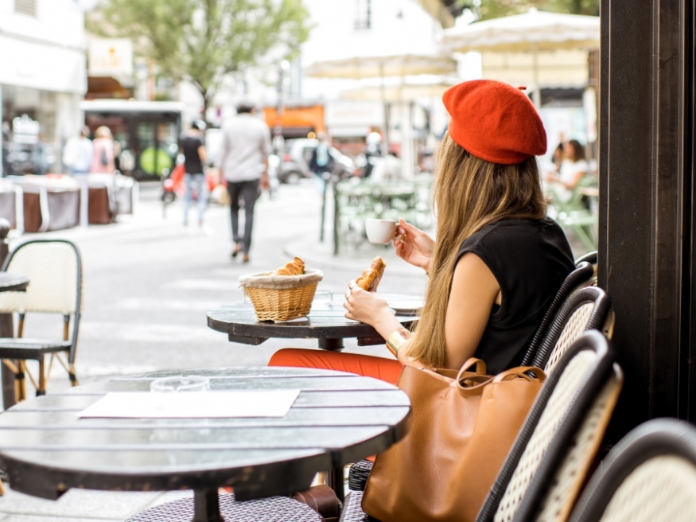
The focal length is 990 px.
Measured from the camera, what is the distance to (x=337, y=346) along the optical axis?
13.2 ft

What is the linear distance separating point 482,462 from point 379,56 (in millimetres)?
12451

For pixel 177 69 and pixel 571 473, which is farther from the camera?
pixel 177 69

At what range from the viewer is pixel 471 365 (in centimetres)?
269

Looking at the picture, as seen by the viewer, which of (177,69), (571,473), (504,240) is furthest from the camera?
(177,69)

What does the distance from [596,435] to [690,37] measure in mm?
1376

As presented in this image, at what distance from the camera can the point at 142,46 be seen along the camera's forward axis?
43.5 metres

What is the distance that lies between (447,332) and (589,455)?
1221 millimetres

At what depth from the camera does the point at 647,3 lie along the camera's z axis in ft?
8.92

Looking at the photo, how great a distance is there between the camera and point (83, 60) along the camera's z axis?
2776cm

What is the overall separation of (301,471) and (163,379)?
2.12ft

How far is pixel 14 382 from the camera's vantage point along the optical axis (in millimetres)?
5331

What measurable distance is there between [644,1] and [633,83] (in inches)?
8.7

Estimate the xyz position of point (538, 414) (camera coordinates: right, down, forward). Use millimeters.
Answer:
(368, 297, 1919)

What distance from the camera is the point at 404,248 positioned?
3.90 metres

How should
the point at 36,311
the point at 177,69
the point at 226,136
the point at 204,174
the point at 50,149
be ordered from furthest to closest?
the point at 177,69 → the point at 50,149 → the point at 204,174 → the point at 226,136 → the point at 36,311

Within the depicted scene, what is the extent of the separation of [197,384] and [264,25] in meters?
41.6

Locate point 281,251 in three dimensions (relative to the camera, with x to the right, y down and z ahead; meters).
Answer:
(-1.03, -0.14, 15.25)

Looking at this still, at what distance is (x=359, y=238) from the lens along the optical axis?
15.0 meters

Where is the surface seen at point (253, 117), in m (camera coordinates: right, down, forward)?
(-1.30, -1.97, 13.54)

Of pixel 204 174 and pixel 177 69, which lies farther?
pixel 177 69

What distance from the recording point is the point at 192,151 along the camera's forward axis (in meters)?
17.3

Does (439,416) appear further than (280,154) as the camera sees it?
No
